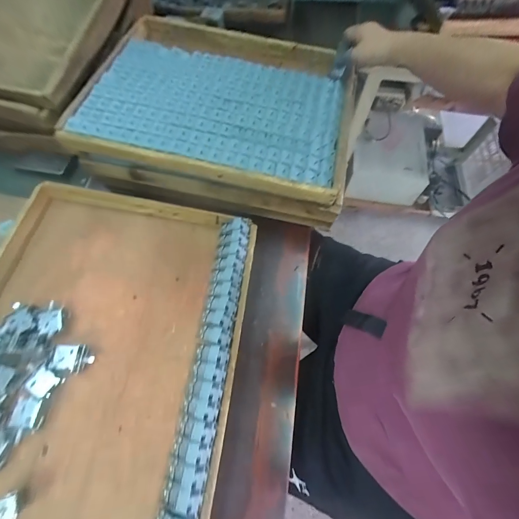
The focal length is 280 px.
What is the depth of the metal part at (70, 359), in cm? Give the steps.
Edges: (47, 360), (94, 360)
True span: about 6.9 cm
Apparent span = 94 - 47 = 47 px
Distance = focal length * true span / apparent span = 280 * 6.9 / 47 = 41.1 cm
